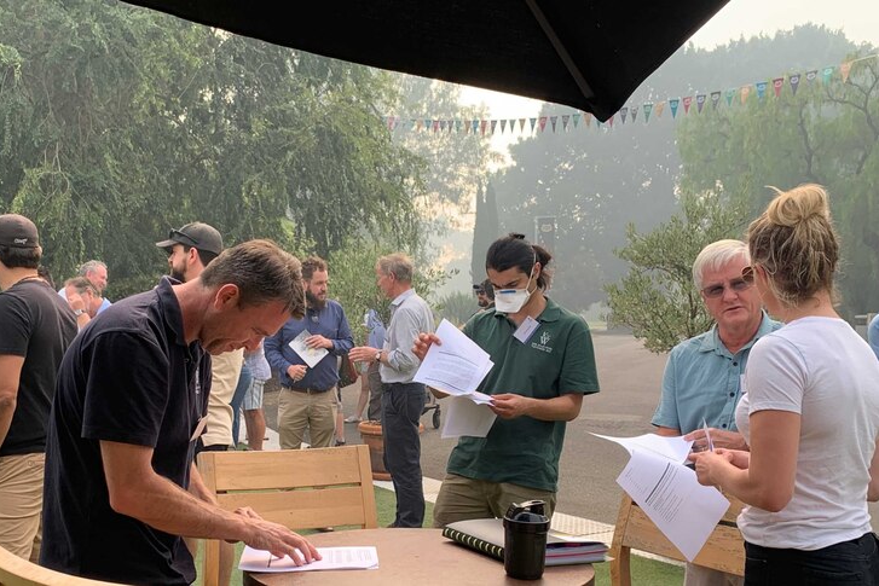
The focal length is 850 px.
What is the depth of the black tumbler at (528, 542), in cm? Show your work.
Edges: (525, 512), (525, 581)
Actual size ≈ 20.0 cm
Apparent size = 581 - 512 = 69 px
Depth = focal length × actual size / apparent size = 850 × 20.0 / 69 = 246.4 cm
